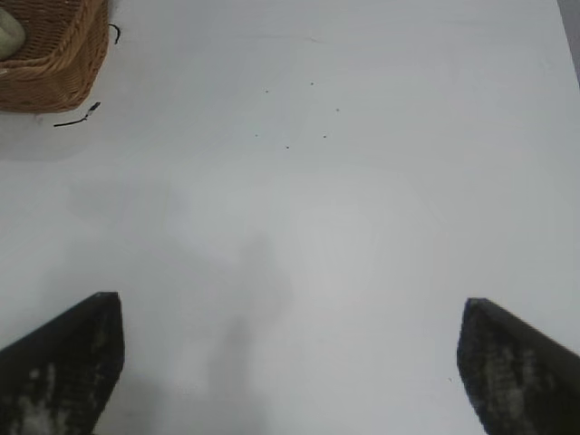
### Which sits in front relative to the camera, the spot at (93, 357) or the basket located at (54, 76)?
That would be the spot at (93, 357).

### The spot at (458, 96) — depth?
Roughly 457mm from the viewpoint.

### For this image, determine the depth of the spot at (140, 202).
Around 398mm.

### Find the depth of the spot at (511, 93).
It's 457mm away.

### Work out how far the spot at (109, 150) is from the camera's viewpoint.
I'd estimate 429mm.

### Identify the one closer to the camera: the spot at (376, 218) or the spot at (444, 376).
It's the spot at (444, 376).

